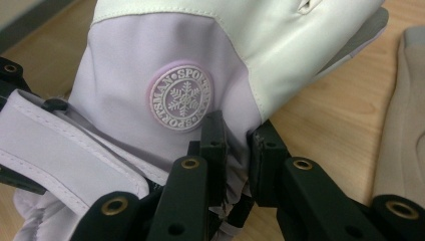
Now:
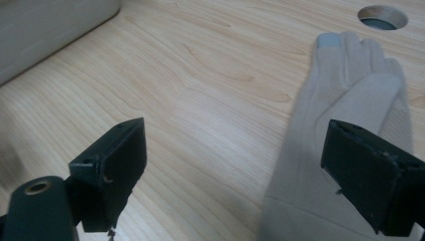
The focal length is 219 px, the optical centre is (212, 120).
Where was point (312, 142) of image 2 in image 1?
[416, 164]
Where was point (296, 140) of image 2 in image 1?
[393, 160]
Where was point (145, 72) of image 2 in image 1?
hidden
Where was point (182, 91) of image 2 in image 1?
hidden
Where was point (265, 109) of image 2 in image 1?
[348, 123]
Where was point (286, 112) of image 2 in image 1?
[373, 126]
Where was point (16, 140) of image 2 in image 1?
hidden
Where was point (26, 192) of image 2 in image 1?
on the gripper
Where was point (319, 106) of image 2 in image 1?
[419, 121]
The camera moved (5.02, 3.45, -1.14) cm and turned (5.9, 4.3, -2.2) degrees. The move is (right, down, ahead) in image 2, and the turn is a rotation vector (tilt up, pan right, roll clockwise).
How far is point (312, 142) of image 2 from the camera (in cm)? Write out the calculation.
Match in image 1: (416, 164)
Lens distortion: small
With the camera's turn undone = (416, 164) rotated by (-5.9, -4.3, 2.2) degrees = (390, 192)
Disparity in x = 390 − 312 = 78 px
Pixels from centre = 390 − 212 = 178 px
Depth = (focal length × move right − pixels from centre × move ahead) ÷ disparity = (219 × 5.02 − 178 × (-1.14)) ÷ 78 = (1099.38 − (-202.92)) ÷ 78 = 1302.3 ÷ 78 = 16.7 cm
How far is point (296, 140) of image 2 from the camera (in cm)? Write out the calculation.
Match in image 1: (393, 160)
Lens distortion: small
With the camera's turn undone = (393, 160) rotated by (-5.9, -4.3, 2.2) degrees = (369, 187)
Disparity in x = 369 − 296 = 73 px
Pixels from centre = 369 − 212 = 157 px
Depth = (focal length × move right − pixels from centre × move ahead) ÷ disparity = (219 × 5.02 − 157 × (-1.14)) ÷ 73 = (1099.38 − (-178.98)) ÷ 73 = 1278.36 ÷ 73 = 17.5 cm
